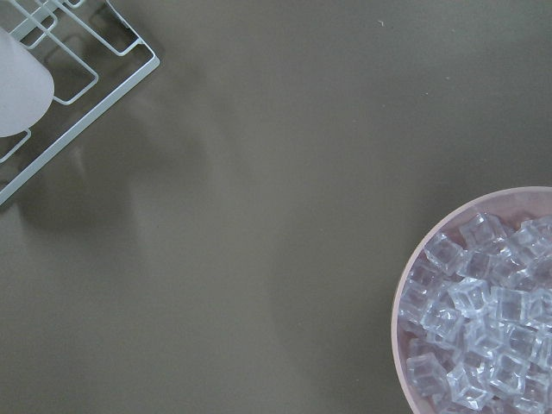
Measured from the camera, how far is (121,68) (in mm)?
400

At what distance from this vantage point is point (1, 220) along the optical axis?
0.39 meters

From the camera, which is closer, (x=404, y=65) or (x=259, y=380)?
(x=259, y=380)

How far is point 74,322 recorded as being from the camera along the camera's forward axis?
0.37 metres

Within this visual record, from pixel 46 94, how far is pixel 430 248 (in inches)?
12.68

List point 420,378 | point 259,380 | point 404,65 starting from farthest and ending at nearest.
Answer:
point 404,65 → point 259,380 → point 420,378

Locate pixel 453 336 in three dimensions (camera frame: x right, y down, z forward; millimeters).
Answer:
(128, 92, 290)

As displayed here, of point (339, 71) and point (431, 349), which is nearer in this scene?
point (431, 349)

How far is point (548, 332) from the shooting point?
285 millimetres

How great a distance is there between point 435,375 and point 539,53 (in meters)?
0.31

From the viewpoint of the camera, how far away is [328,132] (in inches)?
15.03

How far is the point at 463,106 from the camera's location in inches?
14.85

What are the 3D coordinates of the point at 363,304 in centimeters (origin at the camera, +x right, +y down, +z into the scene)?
(7.8, 8.5, 35.8)

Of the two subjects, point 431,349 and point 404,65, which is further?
point 404,65

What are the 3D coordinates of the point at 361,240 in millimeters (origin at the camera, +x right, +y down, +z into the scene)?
(78, 28, 366)

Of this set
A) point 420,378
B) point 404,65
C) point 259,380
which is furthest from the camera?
point 404,65

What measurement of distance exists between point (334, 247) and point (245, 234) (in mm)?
83

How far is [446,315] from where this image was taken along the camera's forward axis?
29.3 centimetres

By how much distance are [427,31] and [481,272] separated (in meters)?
0.24

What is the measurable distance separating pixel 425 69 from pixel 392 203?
0.441ft

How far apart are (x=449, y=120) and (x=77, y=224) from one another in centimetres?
36.7

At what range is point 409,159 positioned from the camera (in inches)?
14.70

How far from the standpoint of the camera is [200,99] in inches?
15.51
